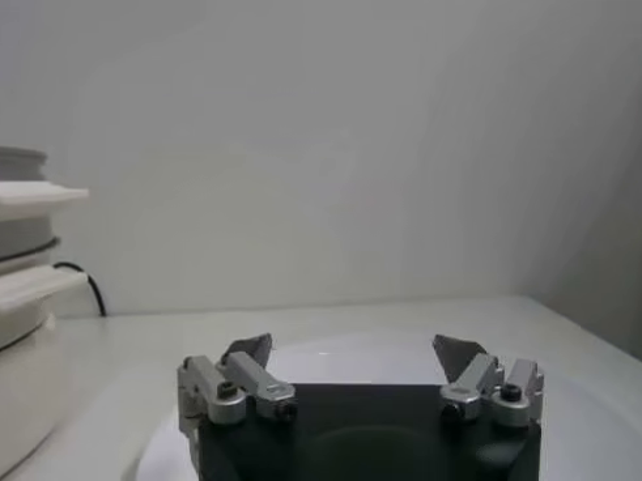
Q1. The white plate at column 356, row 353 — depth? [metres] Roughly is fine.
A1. 0.43 m

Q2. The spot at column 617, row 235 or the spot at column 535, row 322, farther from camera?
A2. the spot at column 617, row 235

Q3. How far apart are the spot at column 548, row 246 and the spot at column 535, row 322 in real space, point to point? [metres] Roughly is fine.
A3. 0.17 m

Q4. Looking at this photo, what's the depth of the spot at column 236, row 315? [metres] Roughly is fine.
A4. 0.63 m

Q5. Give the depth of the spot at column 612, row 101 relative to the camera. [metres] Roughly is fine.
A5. 0.62 m

